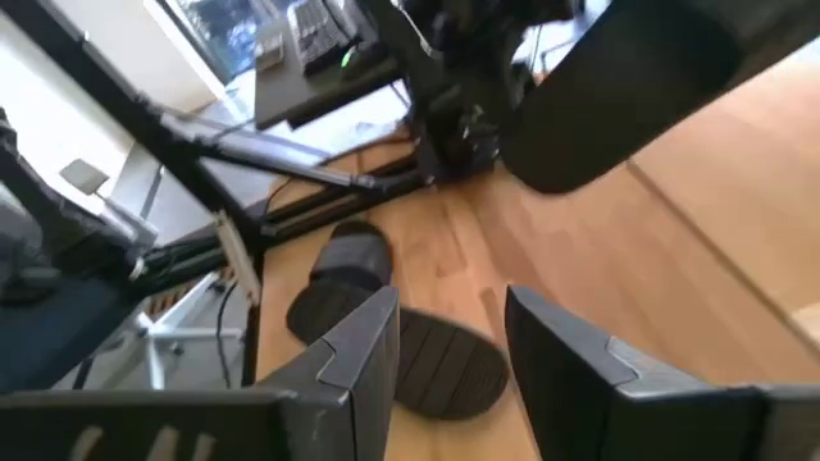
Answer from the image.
Measured from the fingertips, the black rubber slide sandal at <454, 372> is 12.9 inches away.
